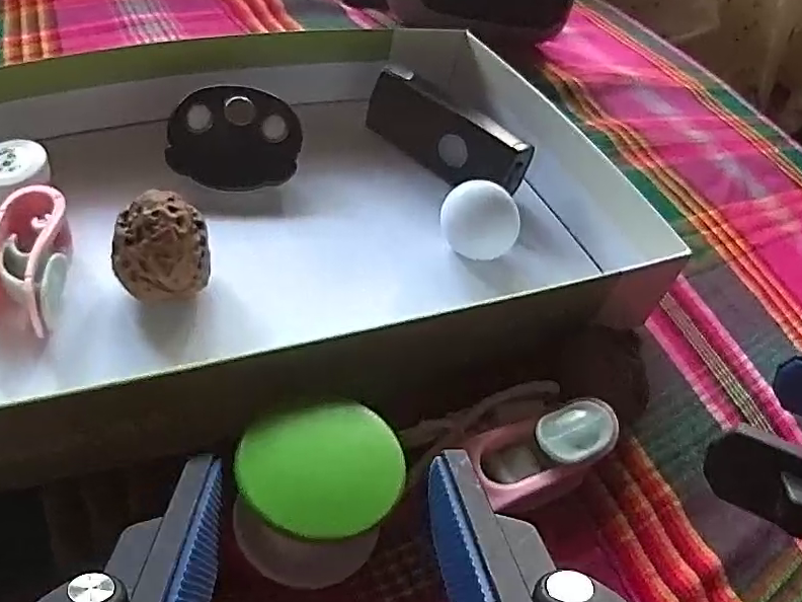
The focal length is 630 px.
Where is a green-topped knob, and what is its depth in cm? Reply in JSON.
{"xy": [316, 466], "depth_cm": 11.8}
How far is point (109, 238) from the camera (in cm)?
19.0
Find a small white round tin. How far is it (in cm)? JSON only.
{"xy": [7, 167], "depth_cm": 17.8}
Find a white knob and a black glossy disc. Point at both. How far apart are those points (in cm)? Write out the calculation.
White knob: at (479, 219), depth ≈ 19.4 cm
Black glossy disc: at (233, 136), depth ≈ 20.7 cm
Gap in the image plane ≈ 8.6 cm
Depth gap = 20.7 - 19.4 = 1.3 cm
Total distance = sqrt(gap in the image plane^2 + depth gap^2) = sqrt(8.6^2 + 1.3^2) = 8.7 cm
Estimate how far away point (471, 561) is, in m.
0.09
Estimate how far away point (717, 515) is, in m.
0.15
